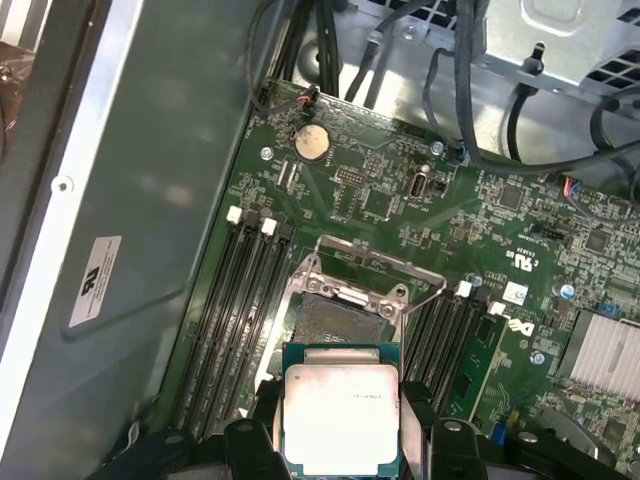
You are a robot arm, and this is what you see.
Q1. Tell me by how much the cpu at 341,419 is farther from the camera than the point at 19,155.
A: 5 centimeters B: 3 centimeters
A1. A

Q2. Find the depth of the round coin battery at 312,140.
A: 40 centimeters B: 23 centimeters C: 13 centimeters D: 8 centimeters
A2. B

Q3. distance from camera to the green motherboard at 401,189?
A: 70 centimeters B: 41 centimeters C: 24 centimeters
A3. C

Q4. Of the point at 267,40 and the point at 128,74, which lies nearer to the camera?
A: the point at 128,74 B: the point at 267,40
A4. A

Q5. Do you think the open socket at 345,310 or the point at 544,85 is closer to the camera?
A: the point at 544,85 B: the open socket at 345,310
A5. A

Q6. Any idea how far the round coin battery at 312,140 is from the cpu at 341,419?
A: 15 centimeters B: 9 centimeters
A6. A

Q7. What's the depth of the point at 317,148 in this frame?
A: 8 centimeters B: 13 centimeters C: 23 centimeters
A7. C

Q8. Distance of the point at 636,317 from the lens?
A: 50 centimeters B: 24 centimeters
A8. B

